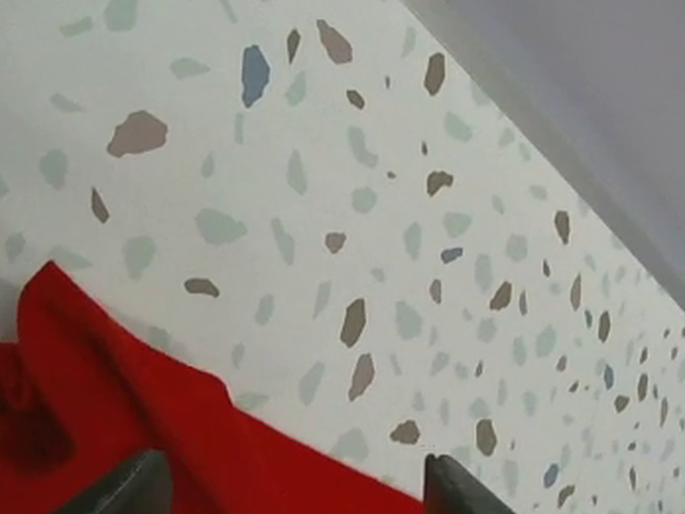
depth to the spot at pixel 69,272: 23.0 cm
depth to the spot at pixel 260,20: 28.2 cm
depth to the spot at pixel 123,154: 24.3 cm
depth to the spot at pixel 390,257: 32.9 cm
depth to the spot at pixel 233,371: 27.0 cm
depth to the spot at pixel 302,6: 29.6 cm
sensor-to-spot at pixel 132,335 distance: 23.9 cm
